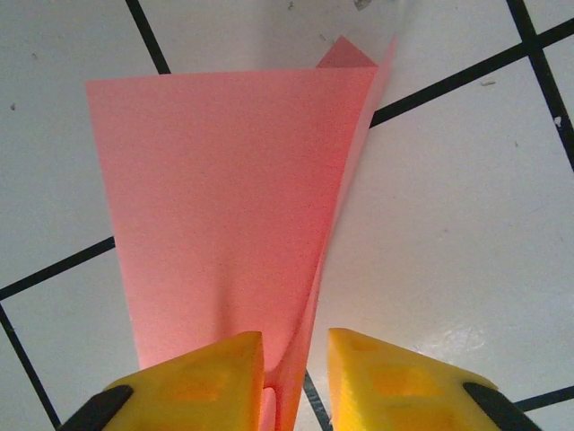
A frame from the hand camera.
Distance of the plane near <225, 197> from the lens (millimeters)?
Roughly 113 millimeters.
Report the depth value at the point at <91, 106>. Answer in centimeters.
Roughly 11.8 centimeters.
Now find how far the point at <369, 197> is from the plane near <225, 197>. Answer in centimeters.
Roughly 4.5 centimeters.
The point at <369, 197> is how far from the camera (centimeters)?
Roughly 10.9 centimeters.
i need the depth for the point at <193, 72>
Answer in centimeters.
Roughly 11.1 centimeters.
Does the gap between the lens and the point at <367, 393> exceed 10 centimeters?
No.
